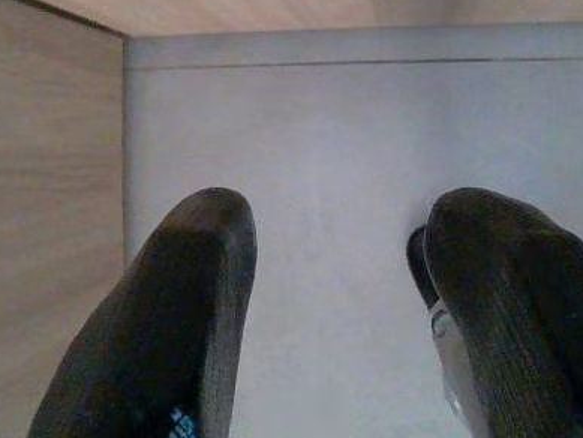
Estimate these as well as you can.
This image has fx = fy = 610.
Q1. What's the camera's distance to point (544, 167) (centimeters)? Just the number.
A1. 65.0

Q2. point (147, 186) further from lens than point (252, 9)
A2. Yes.

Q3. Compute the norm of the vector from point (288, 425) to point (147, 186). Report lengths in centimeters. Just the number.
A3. 33.0

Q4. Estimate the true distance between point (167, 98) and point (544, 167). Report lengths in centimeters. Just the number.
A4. 43.6

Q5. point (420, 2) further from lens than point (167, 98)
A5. No.

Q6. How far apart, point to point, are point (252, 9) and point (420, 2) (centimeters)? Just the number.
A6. 15.4

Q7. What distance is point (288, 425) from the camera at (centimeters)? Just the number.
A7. 74.7

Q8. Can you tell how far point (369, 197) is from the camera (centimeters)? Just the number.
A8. 69.1

